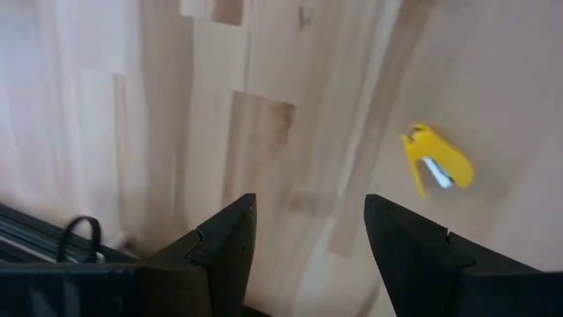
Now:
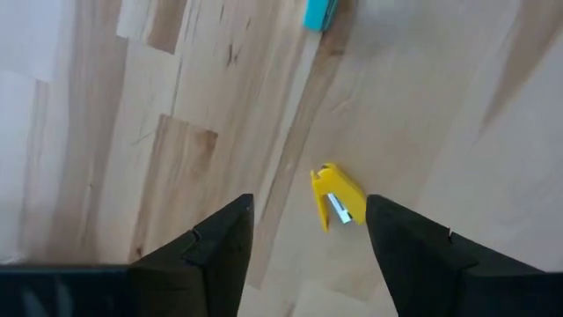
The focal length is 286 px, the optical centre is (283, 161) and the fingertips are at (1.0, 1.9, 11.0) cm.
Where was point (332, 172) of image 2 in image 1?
[428, 135]
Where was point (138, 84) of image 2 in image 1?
[208, 64]
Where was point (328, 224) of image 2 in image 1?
[425, 190]
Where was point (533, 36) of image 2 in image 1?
out of view
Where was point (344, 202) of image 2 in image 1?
[443, 166]
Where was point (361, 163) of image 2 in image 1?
[460, 121]
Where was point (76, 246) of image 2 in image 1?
[168, 225]
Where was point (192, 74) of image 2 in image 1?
[262, 45]
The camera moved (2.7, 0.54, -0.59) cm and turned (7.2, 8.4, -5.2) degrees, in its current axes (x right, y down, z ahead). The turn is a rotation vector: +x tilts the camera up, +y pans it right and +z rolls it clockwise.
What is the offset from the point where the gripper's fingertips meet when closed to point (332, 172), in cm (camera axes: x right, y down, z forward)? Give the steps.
Match in image 1: (428, 135)
Lens distortion: small
Corrected for the turn = (428, 135) rotated by (-7.2, -8.4, 5.2) degrees = (379, 182)
Disparity in x = 379 - 332 = 47 px
Pixels from centre = 379 - 283 = 96 px
Depth = (focal length * move right - pixels from centre * move ahead) / disparity = (286 * 2.7 - 96 * (-0.59)) / 47 = (772.2 - (-56.64)) / 47 = 828.84 / 47 = 17.6 cm
Right of the camera = (x - centre x) * depth / focal length = (332 - 283) * 17.6 / 286 = 3.0 cm
Down from the camera = (y - centre y) * depth / focal length = (172 - 161) * 17.6 / 286 = 0.7 cm
From the fingertips = (right, down, depth) - fingertips = (3.0, 0.7, 17.6) - (1.0, 1.9, 11.0) = (2.0, -1.2, 6.6) cm
Between the fingers? no
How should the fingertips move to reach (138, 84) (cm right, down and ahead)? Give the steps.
Match in image 1: (208, 64)
Lens distortion: small
Corrected for the turn = (208, 64) rotated by (-7.2, -8.4, 5.2) degrees = (173, 91)
Disparity in x = 173 - 138 = 35 px
Pixels from centre = 173 - 283 = -110 px
Depth = (focal length * move right - pixels from centre * move ahead) / disparity = (286 * 2.7 - (-110) * (-0.59)) / 35 = (772.2 - 64.9) / 35 = 707.3 / 35 = 20.2 cm
Right of the camera = (x - centre x) * depth / focal length = (138 - 283) * 20.2 / 286 = -10.2 cm
Down from the camera = (y - centre y) * depth / focal length = (84 - 161) * 20.2 / 286 = -5.4 cm
From the fingertips = (right, down, depth) - fingertips = (-10.2, -5.4, 20.2) - (1.0, 1.9, 11.0) = (-11.2, -7.3, 9.2) cm
Between the fingers? no
